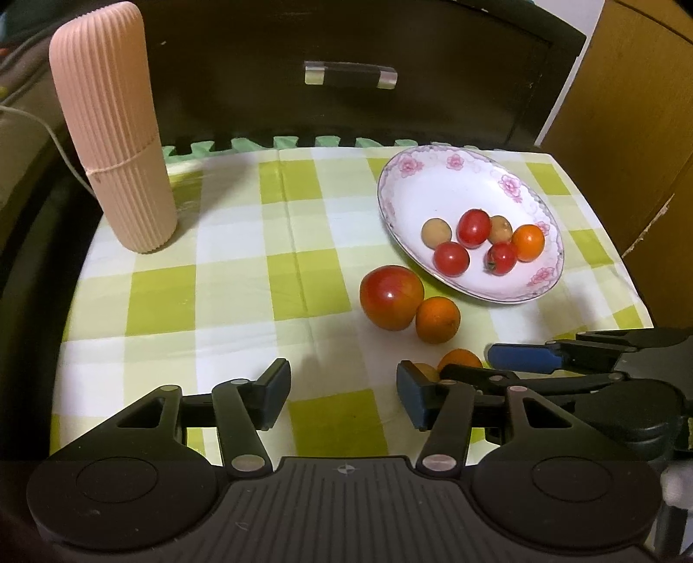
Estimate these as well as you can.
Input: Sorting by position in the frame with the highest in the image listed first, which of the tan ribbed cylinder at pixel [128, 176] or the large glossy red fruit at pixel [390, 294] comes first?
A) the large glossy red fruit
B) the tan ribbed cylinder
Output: B
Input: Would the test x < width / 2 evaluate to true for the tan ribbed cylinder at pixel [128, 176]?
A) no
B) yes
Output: B
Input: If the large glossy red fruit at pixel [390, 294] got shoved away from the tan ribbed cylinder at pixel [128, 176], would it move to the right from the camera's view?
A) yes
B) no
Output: A
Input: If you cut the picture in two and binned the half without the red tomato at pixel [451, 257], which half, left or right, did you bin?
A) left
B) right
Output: A
